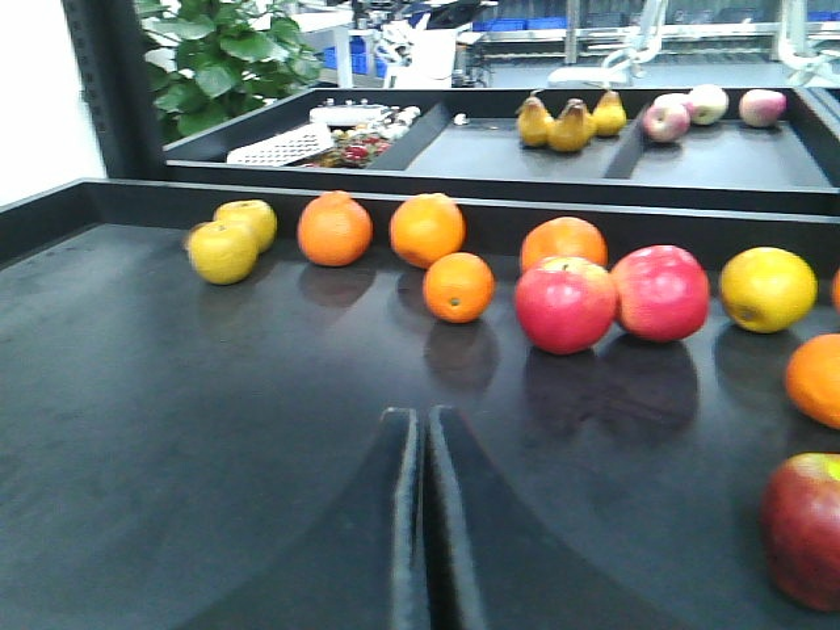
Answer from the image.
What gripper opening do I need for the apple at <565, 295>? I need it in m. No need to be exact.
It measures about 0.09 m.
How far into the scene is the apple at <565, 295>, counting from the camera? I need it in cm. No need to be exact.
That's 60 cm.
